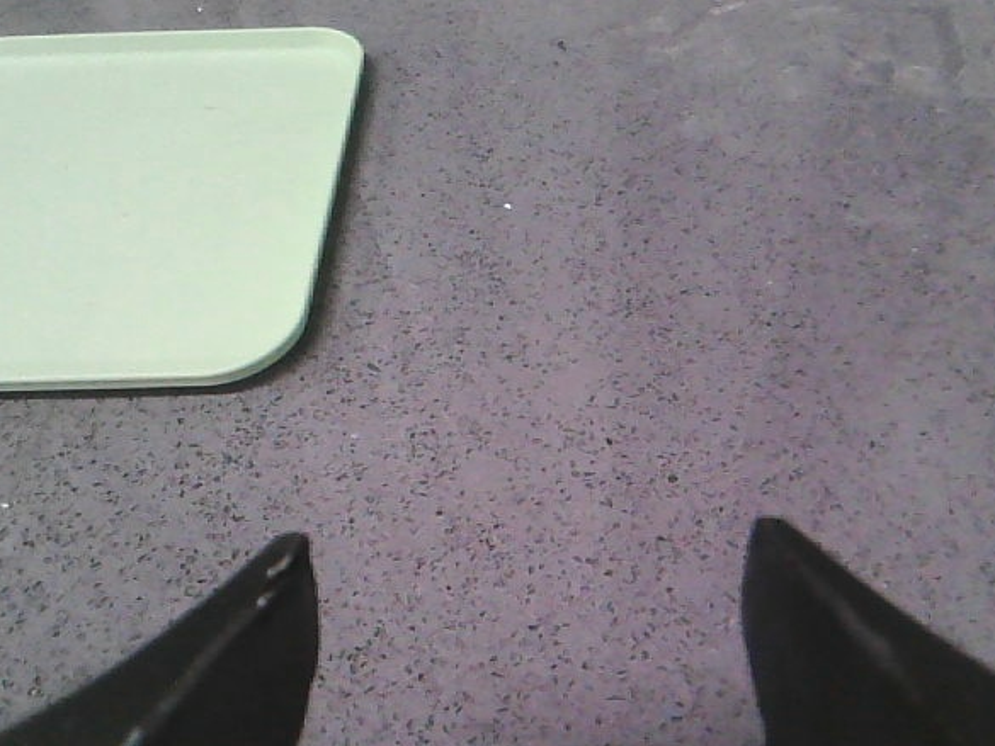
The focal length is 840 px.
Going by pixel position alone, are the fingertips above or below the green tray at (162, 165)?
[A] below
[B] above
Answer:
[A] below
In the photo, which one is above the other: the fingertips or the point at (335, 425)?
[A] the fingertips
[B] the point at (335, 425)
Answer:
[B] the point at (335, 425)
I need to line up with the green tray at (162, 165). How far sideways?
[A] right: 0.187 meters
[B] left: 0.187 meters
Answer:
[B] left: 0.187 meters
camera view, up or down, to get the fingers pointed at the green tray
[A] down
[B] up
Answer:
[B] up
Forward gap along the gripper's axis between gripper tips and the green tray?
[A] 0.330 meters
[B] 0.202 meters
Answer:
[A] 0.330 meters
